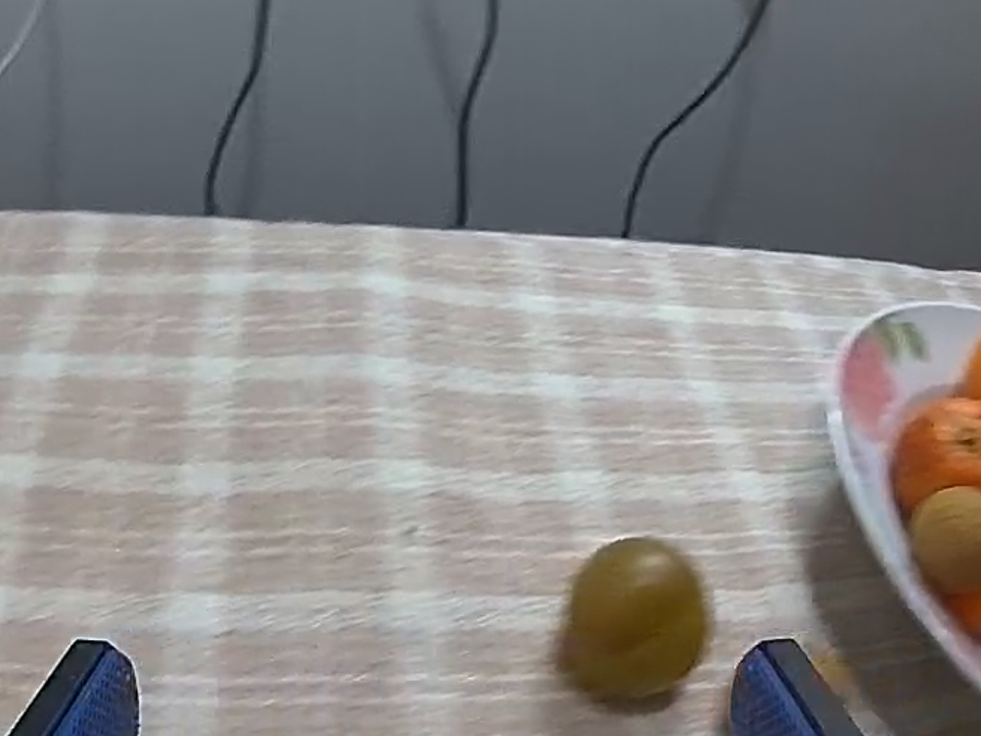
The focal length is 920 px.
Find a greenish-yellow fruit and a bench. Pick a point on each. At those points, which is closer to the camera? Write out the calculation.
Greenish-yellow fruit: pixel (636, 639), depth ~ 18.2 cm
Bench: pixel (156, 461), depth ~ 22.1 cm
Compare the depths: 18.2 < 22.1
Answer: greenish-yellow fruit
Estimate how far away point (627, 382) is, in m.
0.272
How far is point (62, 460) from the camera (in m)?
0.216
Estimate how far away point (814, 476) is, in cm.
25.5
